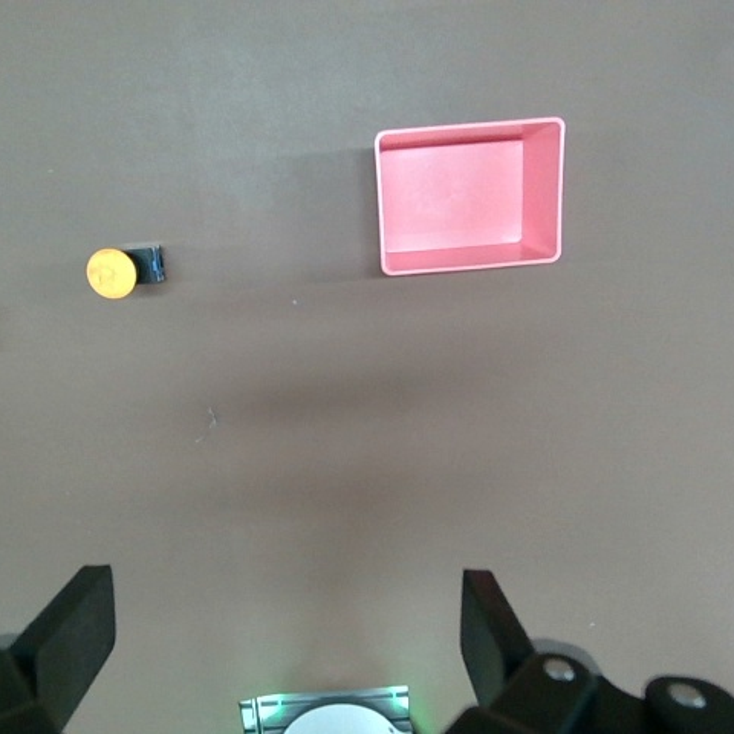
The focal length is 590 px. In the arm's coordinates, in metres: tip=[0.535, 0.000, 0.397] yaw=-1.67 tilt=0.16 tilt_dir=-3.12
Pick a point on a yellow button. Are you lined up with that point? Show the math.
Yellow button: pixel (112, 274)
Spot straight below the gripper: (307, 317)
Offset right in the picture ≈ -0.149 m
Offset up in the picture ≈ 0.051 m
Picture right, in the arm's axes = (cos(yaw), sin(yaw)) = (cos(-1.67), sin(-1.67)) = (-0.099, -0.995)
Picture up, in the arm's axes = (-sin(yaw), cos(yaw)) = (0.995, -0.099)
Move = offset right · picture right + offset up · picture up = -0.149 · (-0.099, -0.995) + 0.051 · (0.995, -0.099) = (0.065, 0.143) m
New position = tip + move = (0.535, 0.000) + (0.065, 0.143) = (0.600, 0.143) m
Length of the move = √(0.065² + 0.143²) = 0.157 m
Lined up (within 0.02 m)? 0.157 ≥ 0.02, so no
